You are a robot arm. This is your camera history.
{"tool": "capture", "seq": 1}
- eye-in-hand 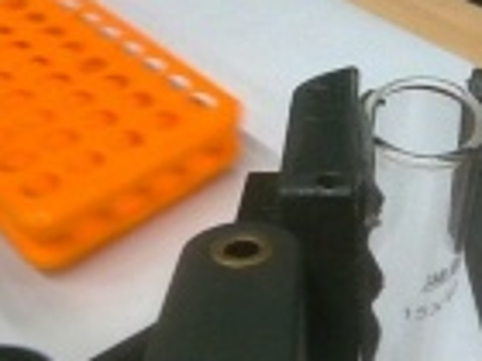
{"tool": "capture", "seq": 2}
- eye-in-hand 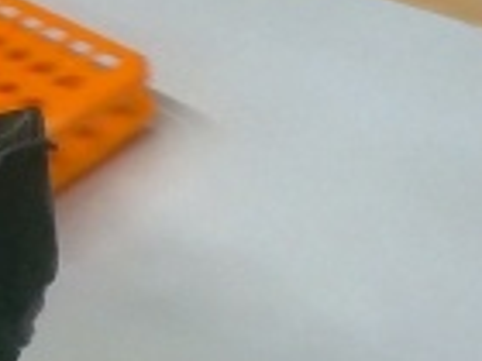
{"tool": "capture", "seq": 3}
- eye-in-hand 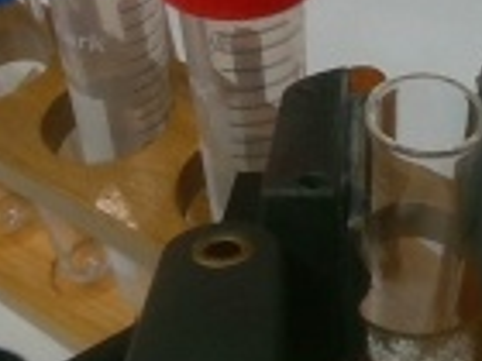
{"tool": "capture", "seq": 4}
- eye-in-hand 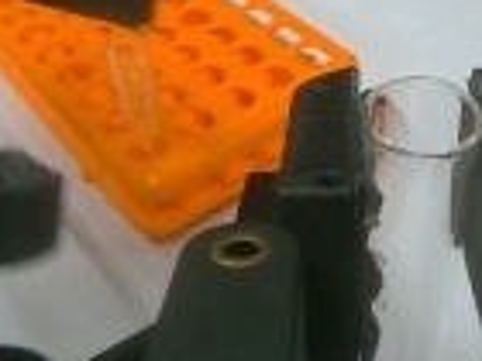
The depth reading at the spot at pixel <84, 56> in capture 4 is 37 cm.
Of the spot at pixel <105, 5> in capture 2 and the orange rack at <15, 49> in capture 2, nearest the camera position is the orange rack at <15, 49> in capture 2.
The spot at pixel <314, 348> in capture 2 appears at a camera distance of 30 cm.
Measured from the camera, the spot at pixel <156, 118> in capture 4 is 32 cm away.
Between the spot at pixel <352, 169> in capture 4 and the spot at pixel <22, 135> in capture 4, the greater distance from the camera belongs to the spot at pixel <22, 135> in capture 4.
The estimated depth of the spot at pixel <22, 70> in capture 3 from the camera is 14 cm.
